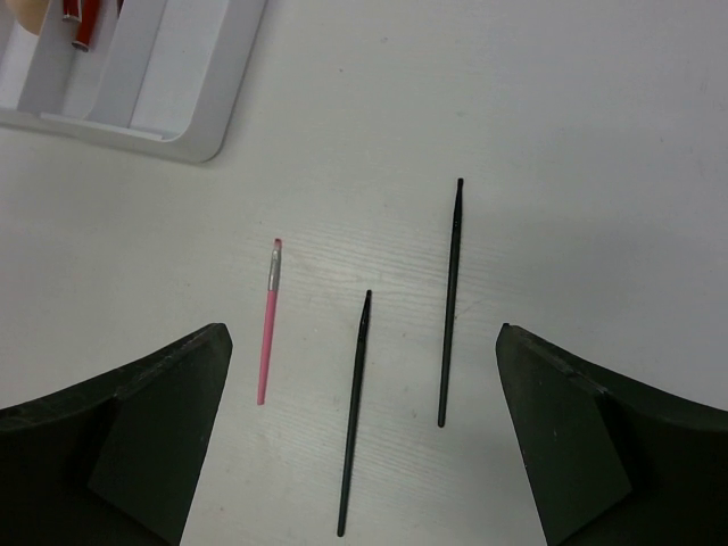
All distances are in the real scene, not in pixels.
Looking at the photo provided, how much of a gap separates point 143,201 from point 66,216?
7.6 centimetres

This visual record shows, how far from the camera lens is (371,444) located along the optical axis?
0.291m

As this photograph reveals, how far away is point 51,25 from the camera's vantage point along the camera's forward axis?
1.217ft

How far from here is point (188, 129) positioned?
30.9 cm

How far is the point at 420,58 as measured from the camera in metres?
0.321

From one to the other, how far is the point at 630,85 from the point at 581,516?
0.288 m

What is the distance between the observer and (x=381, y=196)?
1.027ft

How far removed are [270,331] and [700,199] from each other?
286 mm

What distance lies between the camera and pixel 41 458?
64 mm

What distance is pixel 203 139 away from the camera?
325mm

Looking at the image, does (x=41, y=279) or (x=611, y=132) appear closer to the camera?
(x=611, y=132)

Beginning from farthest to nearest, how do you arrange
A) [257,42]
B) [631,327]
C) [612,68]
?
[257,42]
[612,68]
[631,327]

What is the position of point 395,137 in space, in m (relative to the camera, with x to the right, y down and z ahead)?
(0.025, -0.095, 0.317)

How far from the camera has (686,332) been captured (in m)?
0.258

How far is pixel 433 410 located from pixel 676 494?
229mm

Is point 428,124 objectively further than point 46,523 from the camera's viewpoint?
Yes

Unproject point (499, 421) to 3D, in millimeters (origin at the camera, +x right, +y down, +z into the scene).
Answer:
(86, 92, 275)

